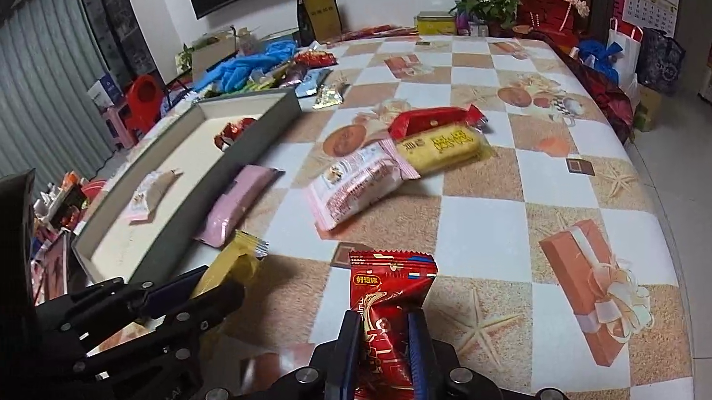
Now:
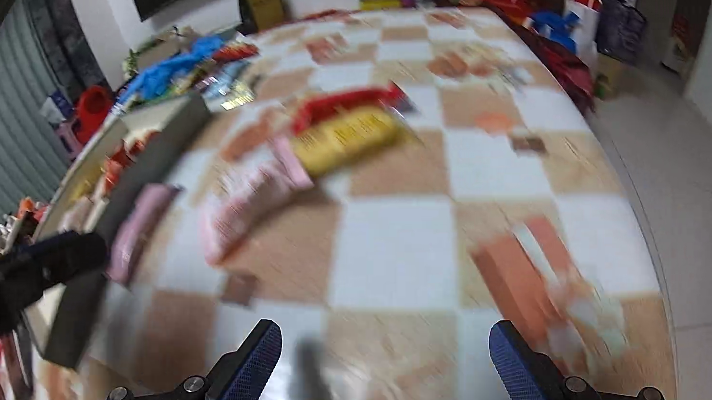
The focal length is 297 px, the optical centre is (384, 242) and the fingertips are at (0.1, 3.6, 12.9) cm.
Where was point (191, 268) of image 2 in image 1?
[300, 238]
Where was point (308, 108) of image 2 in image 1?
[404, 118]
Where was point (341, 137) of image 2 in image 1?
[437, 144]
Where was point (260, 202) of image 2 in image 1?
[376, 189]
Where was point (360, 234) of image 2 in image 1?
[455, 222]
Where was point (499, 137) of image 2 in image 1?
[558, 158]
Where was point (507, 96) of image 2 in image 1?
[563, 125]
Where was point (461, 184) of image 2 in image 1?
[530, 192]
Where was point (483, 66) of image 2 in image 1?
[543, 97]
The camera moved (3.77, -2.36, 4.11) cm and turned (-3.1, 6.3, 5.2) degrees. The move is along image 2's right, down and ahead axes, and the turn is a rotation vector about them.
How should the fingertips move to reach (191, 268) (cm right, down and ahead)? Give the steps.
Same point in image 1: (300, 238)
Lens distortion: too large to triangulate
Depth ≈ 15.7 cm
Right of the camera ≈ -12.1 cm
Down from the camera ≈ 1.6 cm
Offset = (right, down, depth) − fingertips = (-12.1, 1.6, 15.7) − (0.1, 3.6, 12.9) = (-12.2, -2.0, 2.8) cm
Between the fingers? no
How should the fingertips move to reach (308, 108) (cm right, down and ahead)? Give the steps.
Same point in image 1: (404, 118)
Lens distortion: too large to triangulate
Depth ≈ 19.2 cm
Right of the camera ≈ -5.5 cm
Down from the camera ≈ -9.6 cm
Offset = (right, down, depth) − fingertips = (-5.5, -9.6, 19.2) − (0.1, 3.6, 12.9) = (-5.6, -13.2, 6.3) cm
Between the fingers? no
